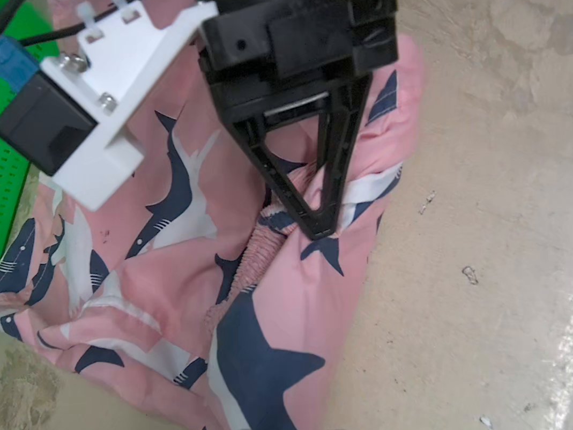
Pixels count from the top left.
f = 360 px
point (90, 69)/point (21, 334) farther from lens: point (21, 334)
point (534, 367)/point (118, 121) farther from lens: point (534, 367)
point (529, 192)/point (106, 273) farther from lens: point (106, 273)
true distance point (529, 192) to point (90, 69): 23.5 cm
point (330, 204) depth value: 17.7 cm
